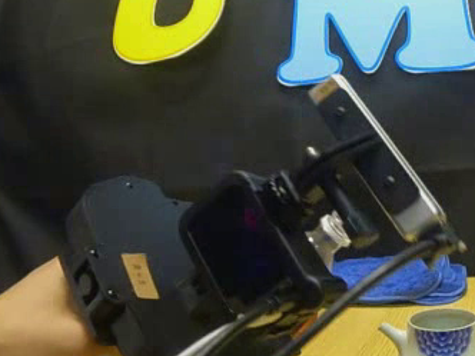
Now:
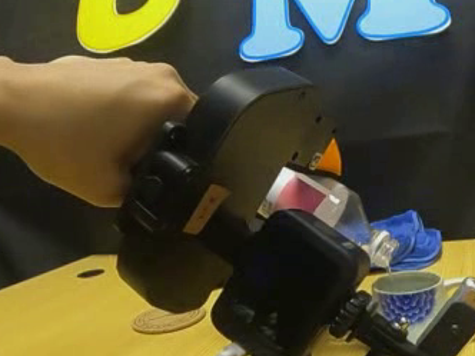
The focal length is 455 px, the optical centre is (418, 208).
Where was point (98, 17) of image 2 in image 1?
[135, 27]
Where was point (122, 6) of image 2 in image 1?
[161, 18]
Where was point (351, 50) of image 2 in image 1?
[389, 81]
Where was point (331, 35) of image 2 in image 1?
[370, 64]
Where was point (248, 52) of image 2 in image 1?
[285, 75]
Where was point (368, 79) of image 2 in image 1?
[404, 112]
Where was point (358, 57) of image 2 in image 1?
[396, 89]
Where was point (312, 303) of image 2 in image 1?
moved
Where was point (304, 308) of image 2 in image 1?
moved
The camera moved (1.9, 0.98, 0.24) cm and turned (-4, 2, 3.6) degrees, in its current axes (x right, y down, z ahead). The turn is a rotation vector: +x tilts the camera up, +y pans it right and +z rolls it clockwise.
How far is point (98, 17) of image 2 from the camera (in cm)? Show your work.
Same point in image 1: (135, 27)
Lens distortion: too large to triangulate
Depth by eye ≈ 63.2 cm
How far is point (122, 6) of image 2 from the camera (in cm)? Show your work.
Same point in image 1: (161, 18)
Lens distortion: too large to triangulate
Depth by eye ≈ 63.2 cm
